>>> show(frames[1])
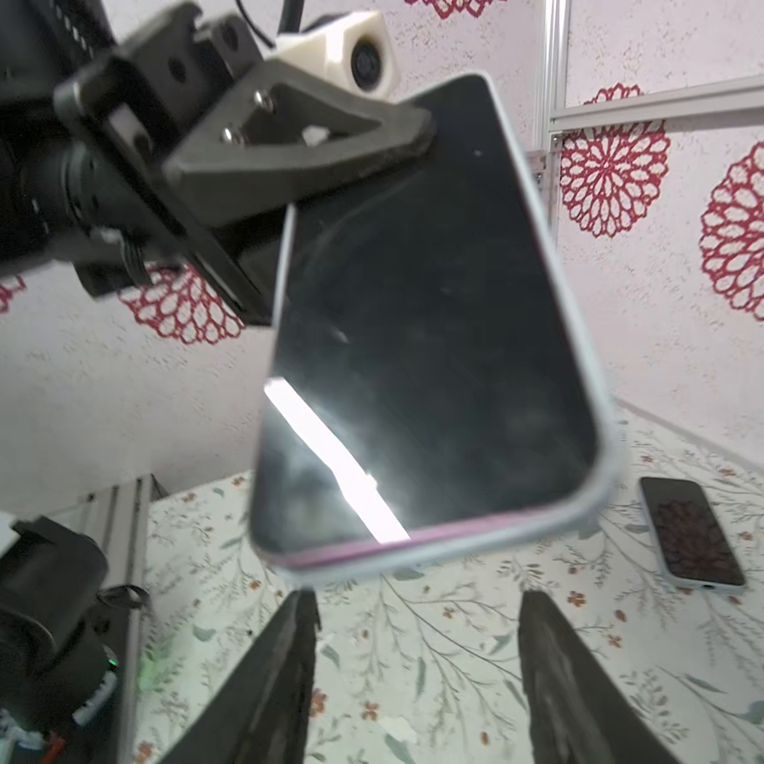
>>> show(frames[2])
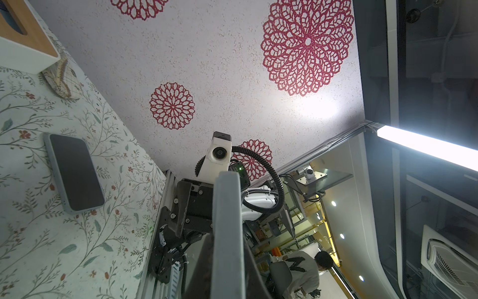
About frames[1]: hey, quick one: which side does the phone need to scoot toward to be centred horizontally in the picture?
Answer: left
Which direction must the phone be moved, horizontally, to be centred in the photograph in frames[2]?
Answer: right
